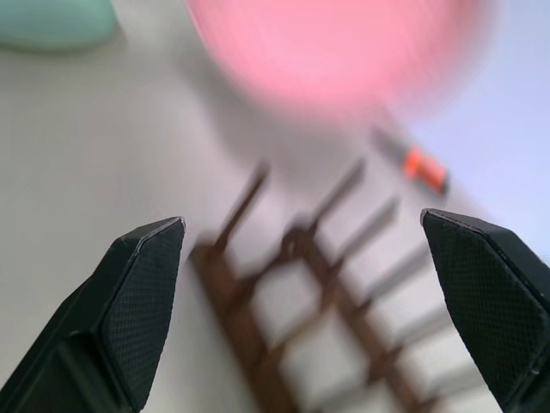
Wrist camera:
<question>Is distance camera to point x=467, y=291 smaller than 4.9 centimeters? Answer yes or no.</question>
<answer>No</answer>
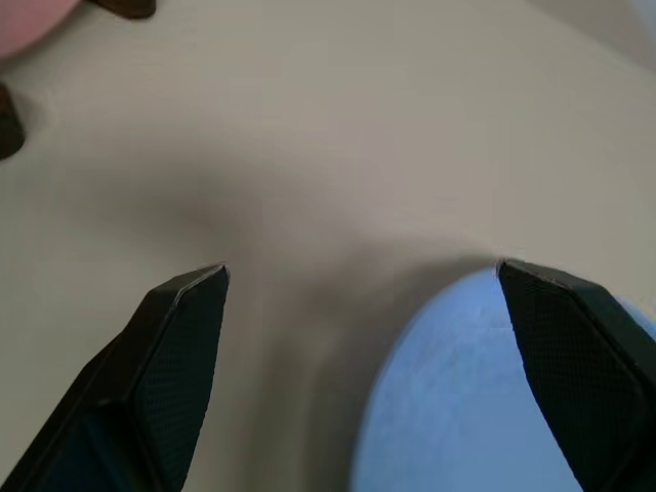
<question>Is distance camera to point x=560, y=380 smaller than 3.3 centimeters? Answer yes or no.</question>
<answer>No</answer>
